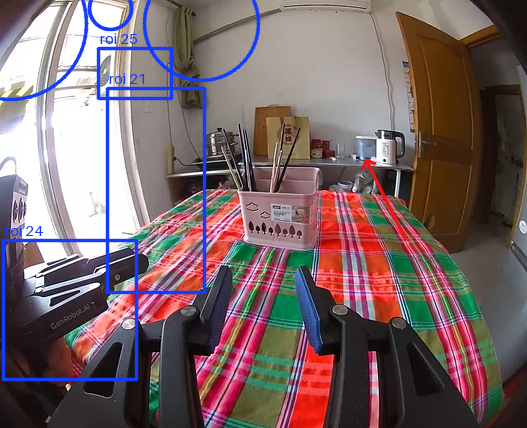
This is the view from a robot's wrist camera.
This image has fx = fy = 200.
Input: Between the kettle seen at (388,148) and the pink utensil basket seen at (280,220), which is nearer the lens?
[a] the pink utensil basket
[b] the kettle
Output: [a]
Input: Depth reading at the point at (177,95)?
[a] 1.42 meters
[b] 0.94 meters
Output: [a]
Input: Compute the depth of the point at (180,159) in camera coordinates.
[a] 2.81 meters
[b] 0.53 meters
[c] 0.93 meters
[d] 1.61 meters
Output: [d]
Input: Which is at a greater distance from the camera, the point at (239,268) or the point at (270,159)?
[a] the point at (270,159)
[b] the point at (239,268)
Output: [a]
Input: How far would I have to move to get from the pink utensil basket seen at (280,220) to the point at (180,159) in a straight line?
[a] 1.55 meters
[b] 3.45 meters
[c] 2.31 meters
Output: [a]
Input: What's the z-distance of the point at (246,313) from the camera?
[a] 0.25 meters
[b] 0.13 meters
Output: [a]
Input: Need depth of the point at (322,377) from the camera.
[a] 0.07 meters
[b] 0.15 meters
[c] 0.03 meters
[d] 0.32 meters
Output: [b]
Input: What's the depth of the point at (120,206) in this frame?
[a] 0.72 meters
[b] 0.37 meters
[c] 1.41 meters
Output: [c]
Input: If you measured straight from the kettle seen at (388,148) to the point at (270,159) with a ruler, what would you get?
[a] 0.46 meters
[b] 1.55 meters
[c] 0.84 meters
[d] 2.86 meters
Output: [c]
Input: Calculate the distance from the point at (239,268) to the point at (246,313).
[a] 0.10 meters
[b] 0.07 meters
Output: [a]
